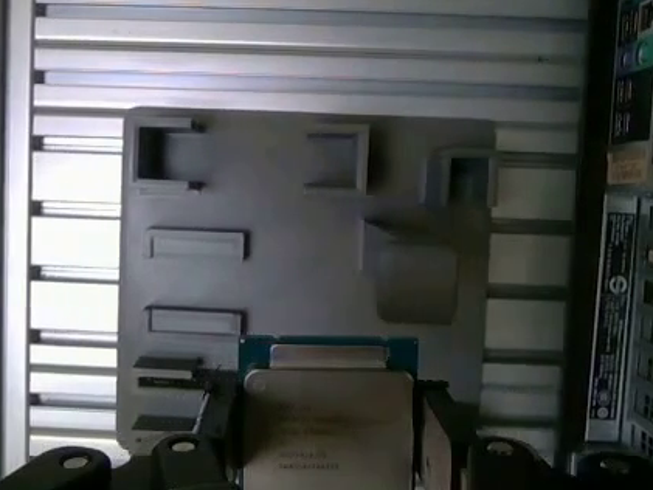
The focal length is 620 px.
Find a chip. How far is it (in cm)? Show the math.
Position in the image: (329, 448)
Opposite edges: (243, 445), (413, 451)
Apparent span = √((413 − 243)² + (451 − 445)²) = 170 px
Real span ≈ 4.3 cm
Depth = focal length × real span / apparent span = 620 × 4.3 / 170 = 15.7 cm
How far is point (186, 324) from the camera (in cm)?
35.7
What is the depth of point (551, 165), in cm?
36.2
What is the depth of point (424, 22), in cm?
35.9
